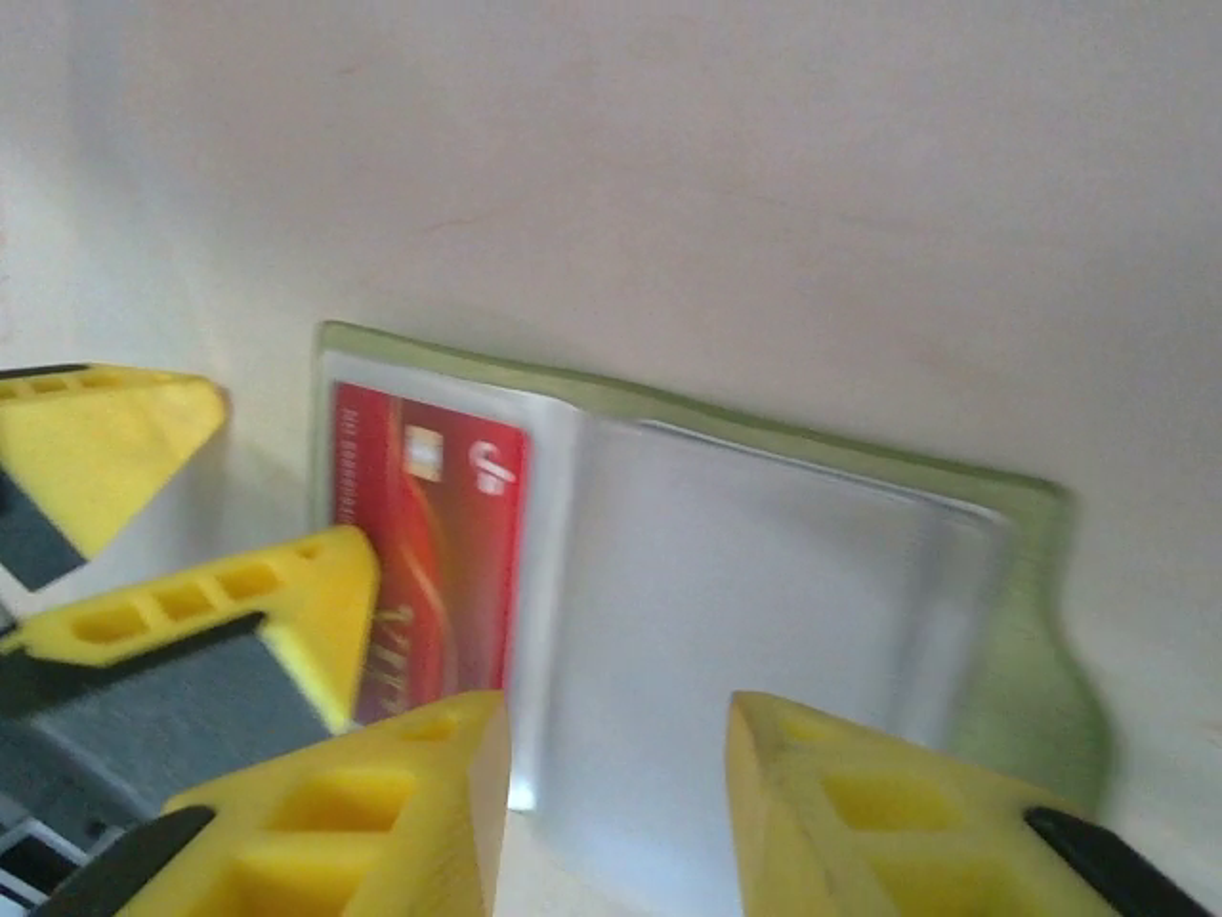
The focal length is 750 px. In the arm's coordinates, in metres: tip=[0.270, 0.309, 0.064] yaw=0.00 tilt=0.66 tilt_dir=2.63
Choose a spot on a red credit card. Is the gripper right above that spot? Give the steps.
Red credit card: pixel (430, 478)
Spot straight below the gripper: (773, 609)
Gap right in the image: about -0.079 m
Gap up in the image: about 0.017 m
Image right, in the arm's axes = (cos(yaw), sin(yaw)) = (cos(0.00), sin(0.00)) = (1.000, 0.000)
Image up, in the arm's axes = (-sin(yaw), cos(yaw)) = (0.000, 1.000)
Move = gap right * image right + gap up * image up = -0.079 * (1.000, 0.000) + 0.017 * (0.000, 1.000) = (-0.079, 0.017) m
Goal = tip + move = (0.270, 0.309) + (-0.079, 0.017) = (0.191, 0.326) m
Length of the move = sqrt((-0.079)^2 + 0.017^2) = 0.081 m
Lined up (within 0.02 m)? 0.081 >= 0.02, so no
